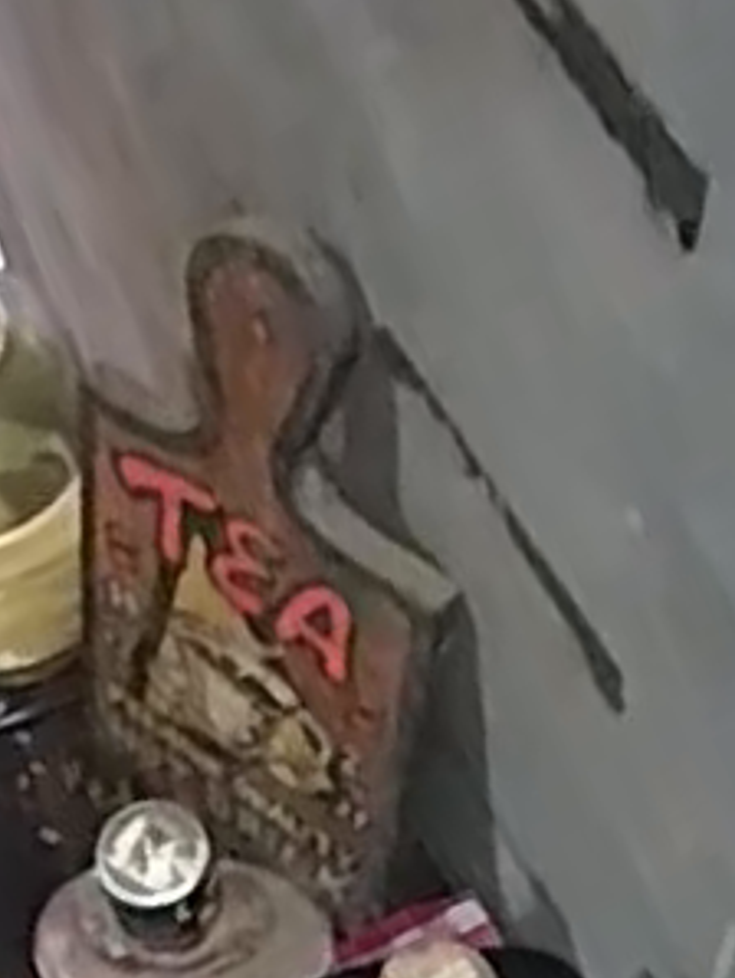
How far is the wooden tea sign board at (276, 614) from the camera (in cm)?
64.0
